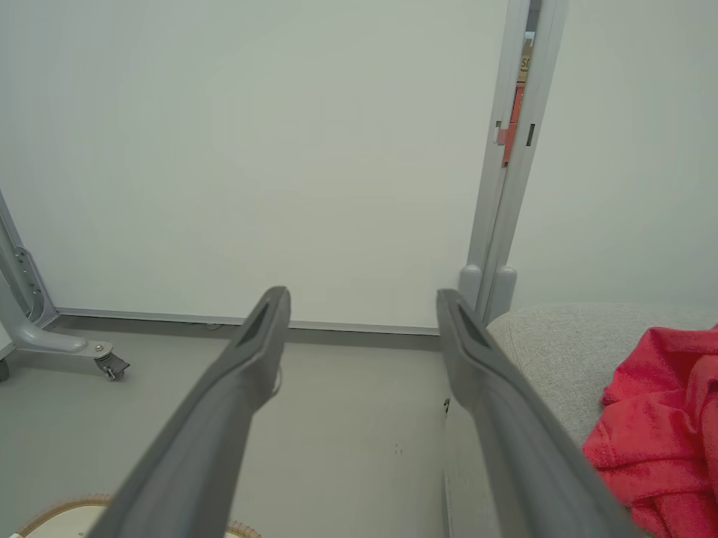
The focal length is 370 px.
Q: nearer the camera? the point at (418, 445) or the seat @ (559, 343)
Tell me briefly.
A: The seat @ (559, 343), it seems.
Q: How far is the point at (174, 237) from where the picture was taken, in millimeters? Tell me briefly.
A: Its depth is about 723 millimeters.
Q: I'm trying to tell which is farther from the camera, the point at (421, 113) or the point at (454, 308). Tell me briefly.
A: The point at (421, 113) is the more distant one.
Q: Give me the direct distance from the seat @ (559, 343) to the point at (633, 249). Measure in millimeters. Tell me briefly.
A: Somewhere around 461 millimeters.
